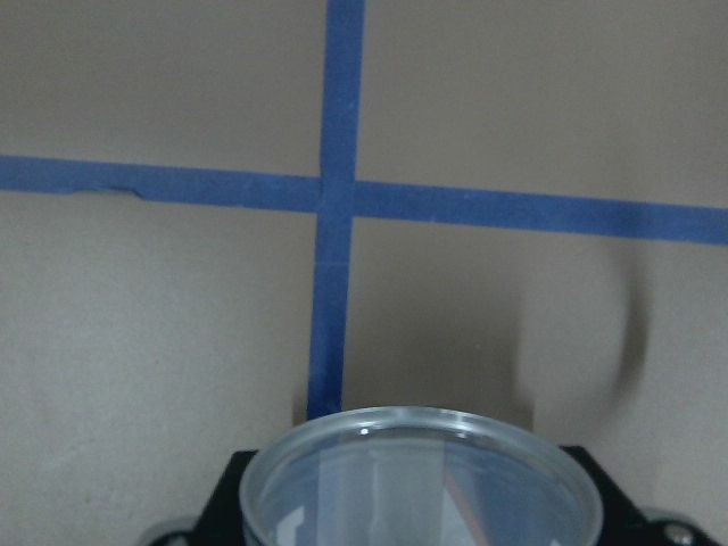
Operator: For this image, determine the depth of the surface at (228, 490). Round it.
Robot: 5 inches.
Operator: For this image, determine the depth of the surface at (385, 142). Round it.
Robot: 6 inches.
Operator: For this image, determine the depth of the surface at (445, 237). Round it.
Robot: 6 inches.
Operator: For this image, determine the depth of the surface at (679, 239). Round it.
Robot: 6 inches.
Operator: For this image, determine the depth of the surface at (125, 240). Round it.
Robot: 6 inches.
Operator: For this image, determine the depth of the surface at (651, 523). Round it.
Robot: 4 inches.
